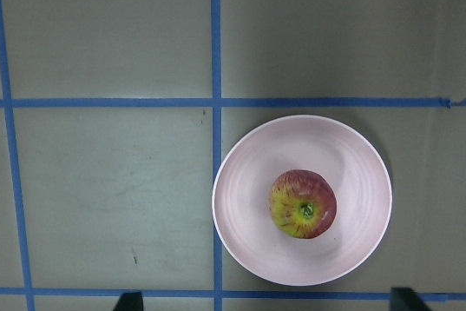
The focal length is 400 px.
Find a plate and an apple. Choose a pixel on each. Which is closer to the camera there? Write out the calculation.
Plate: at (318, 143), depth ≈ 45.5 cm
Apple: at (302, 200), depth ≈ 40.1 cm
Depths: 40.1 < 45.5
Answer: apple
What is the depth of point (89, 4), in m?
0.437
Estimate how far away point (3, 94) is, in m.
0.460
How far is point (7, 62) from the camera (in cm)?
45.2
